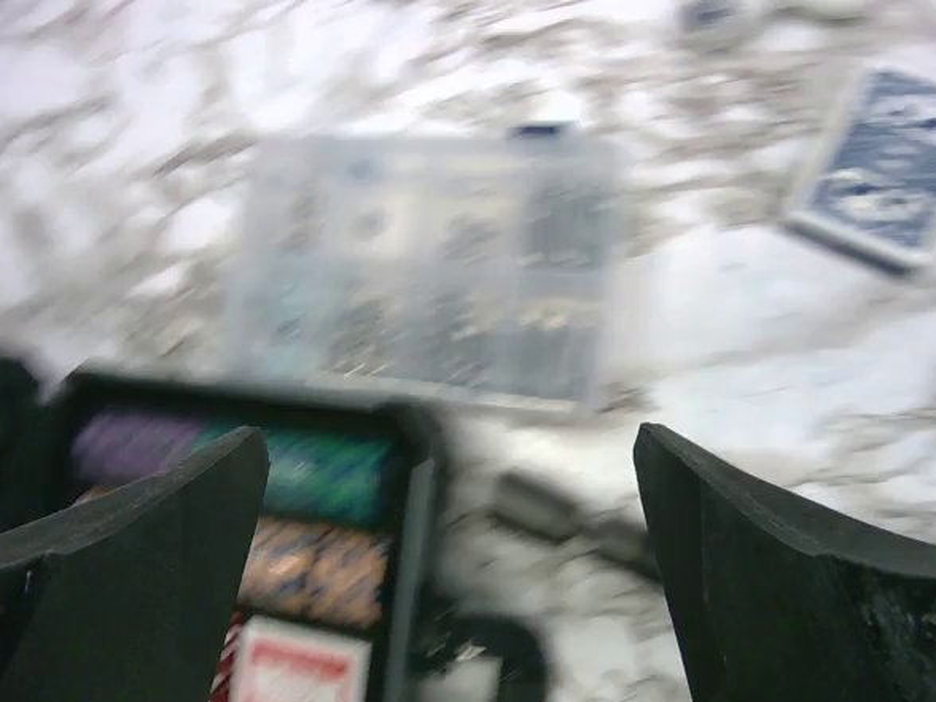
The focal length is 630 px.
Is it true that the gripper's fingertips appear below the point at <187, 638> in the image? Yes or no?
no
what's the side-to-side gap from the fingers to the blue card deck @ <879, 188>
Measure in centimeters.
right by 19.5 cm
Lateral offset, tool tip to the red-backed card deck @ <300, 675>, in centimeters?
left by 7.7 cm
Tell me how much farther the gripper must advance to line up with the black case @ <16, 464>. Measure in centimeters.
approximately 8.6 cm
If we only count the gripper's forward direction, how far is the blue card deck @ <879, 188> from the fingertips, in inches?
approximately 6.4 in
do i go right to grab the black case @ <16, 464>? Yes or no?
no
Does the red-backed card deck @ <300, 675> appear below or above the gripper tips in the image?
below
